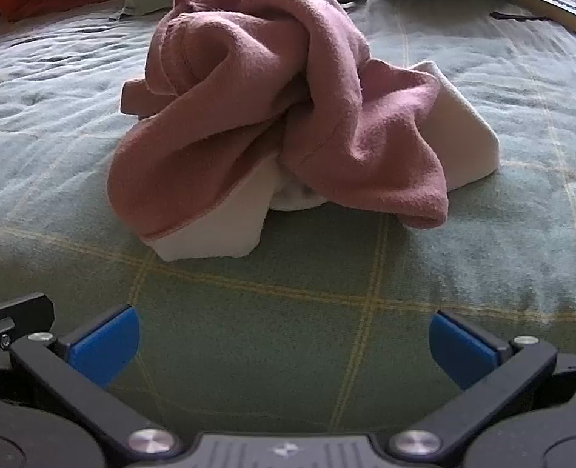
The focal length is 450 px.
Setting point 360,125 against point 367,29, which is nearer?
point 360,125

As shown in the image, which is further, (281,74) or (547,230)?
(547,230)

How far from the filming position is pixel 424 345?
27.2 centimetres

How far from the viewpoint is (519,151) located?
36.4cm

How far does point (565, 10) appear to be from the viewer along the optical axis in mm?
623

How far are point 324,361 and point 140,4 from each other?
82.5 cm

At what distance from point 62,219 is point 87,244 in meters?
0.045

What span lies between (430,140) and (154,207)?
0.690 ft

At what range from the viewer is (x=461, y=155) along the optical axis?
0.334 m

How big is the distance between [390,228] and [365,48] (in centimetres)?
13.2

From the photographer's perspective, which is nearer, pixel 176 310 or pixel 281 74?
pixel 281 74

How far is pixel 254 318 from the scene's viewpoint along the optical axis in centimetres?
28.8

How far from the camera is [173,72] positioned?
264 mm

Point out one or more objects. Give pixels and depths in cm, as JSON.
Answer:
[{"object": "crumpled pink sweater", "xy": [277, 106], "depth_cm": 27.5}, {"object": "white garment", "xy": [217, 227], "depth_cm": 26.9}, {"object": "green checked bed", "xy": [575, 130], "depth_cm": 38.6}]

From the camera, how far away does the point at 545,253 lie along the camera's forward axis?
28.9cm

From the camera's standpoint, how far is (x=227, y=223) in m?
0.270

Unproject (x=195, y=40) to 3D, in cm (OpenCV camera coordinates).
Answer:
(-5.5, -11.4, 24.6)

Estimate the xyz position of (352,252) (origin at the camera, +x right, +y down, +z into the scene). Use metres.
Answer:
(0.044, 0.013, 0.306)
